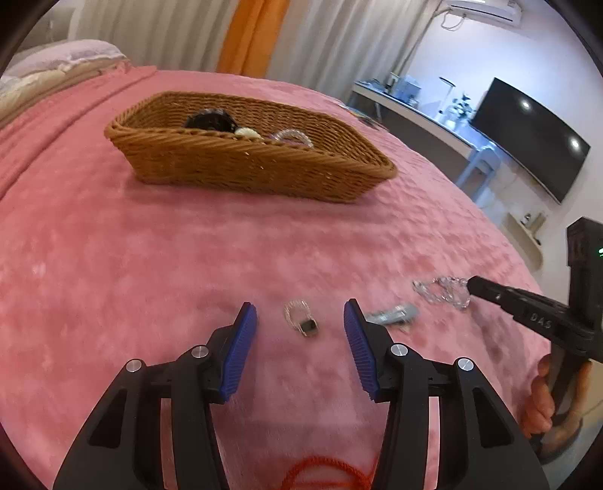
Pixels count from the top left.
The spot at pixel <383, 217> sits 26.2 centimeters from the camera.
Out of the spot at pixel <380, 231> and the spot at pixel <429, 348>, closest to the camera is the spot at pixel <429, 348>.
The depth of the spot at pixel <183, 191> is 18.4 centimeters.
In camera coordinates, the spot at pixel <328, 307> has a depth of 14.9 centimeters.
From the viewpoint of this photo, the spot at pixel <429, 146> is 150.6 centimeters away.
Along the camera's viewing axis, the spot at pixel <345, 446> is 8.6 centimeters out.
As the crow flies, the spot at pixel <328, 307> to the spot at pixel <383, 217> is 15.7 centimeters.
